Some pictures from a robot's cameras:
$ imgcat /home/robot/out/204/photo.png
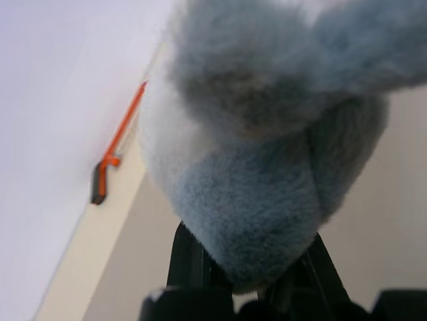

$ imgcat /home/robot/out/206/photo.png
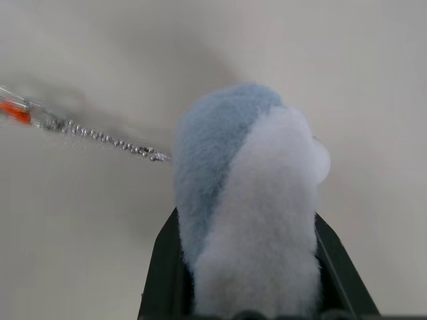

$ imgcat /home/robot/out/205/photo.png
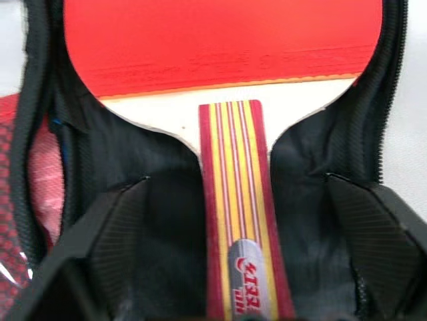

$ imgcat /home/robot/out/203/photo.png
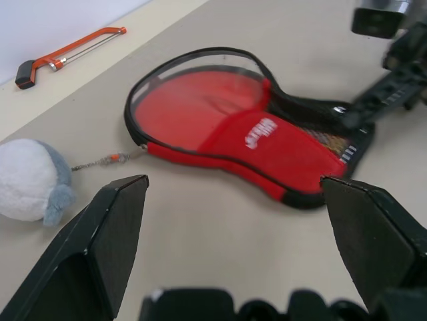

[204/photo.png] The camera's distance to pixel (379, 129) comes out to 0.062 m.
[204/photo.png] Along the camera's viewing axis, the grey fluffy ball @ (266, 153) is 0.061 m out.
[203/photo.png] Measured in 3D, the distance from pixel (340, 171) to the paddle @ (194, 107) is 0.167 m.
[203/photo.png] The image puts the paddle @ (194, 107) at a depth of 0.300 m.
